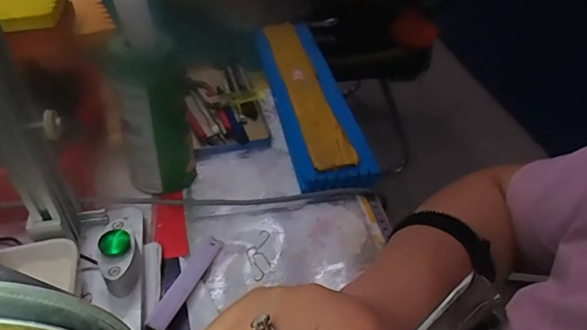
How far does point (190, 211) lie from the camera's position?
0.429m

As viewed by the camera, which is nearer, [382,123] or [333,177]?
[333,177]

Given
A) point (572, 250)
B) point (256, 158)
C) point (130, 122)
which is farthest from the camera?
point (256, 158)

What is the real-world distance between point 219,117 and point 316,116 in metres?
0.117

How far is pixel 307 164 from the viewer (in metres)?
0.455

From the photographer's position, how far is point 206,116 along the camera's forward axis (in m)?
0.543

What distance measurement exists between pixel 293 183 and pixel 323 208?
0.142 ft

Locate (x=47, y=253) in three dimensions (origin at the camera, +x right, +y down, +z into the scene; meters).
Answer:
(-0.184, 0.066, 0.335)

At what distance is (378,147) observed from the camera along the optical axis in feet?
4.272

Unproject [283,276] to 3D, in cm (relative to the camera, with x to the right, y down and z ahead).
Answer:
(-0.8, 9.5, 38.1)

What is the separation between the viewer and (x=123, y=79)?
15.03 inches

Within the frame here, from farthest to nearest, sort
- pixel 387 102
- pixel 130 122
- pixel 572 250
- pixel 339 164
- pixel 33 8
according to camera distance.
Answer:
pixel 387 102 → pixel 339 164 → pixel 130 122 → pixel 33 8 → pixel 572 250

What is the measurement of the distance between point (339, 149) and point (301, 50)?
20.0cm

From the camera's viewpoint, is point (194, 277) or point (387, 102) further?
point (387, 102)

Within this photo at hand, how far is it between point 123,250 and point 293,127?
232mm

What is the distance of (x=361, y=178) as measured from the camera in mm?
447

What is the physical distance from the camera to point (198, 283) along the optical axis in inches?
14.61

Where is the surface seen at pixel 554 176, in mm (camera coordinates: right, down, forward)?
(183, 8, 315)

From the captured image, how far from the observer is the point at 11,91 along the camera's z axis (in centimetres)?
27.3

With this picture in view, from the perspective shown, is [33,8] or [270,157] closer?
[33,8]

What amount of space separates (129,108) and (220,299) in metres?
0.183

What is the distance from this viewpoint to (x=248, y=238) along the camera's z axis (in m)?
0.411

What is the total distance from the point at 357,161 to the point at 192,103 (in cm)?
23.8
